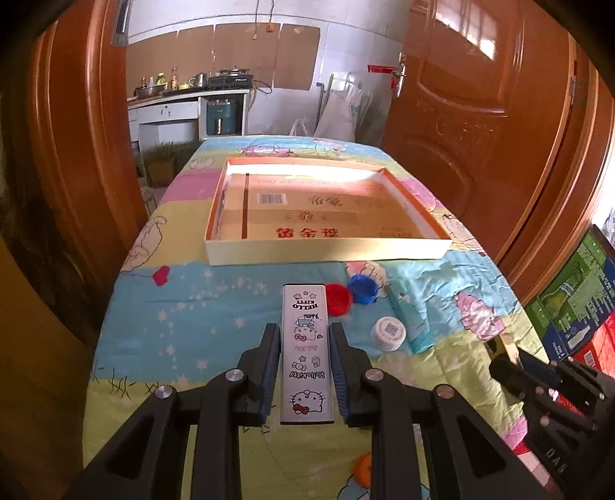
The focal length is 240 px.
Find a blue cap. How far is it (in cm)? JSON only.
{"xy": [362, 289], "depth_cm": 22.5}
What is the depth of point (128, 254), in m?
0.219
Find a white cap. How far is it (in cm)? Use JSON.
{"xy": [388, 333], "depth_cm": 18.7}
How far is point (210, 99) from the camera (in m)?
1.276
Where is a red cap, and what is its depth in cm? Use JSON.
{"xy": [338, 298], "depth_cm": 21.5}
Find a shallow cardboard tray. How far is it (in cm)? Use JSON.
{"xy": [327, 252], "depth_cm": 24.5}
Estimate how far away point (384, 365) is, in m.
0.178
